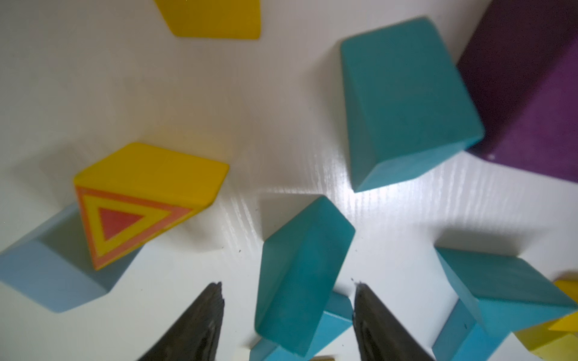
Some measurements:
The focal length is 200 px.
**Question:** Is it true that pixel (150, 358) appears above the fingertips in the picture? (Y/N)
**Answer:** N.

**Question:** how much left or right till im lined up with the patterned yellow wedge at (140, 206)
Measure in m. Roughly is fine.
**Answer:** I need to move sideways to line up with the patterned yellow wedge at (140, 206), and the move is 0.04 m left.

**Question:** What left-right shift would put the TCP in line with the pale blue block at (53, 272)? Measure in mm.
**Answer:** The TCP must translate sideways to align with the pale blue block at (53, 272), by 80 mm left.

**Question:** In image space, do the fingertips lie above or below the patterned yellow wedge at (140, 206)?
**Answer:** The fingertips appear below the patterned yellow wedge at (140, 206) in the image.

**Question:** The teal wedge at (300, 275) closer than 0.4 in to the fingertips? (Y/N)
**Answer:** N

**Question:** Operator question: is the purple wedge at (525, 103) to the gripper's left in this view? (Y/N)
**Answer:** N

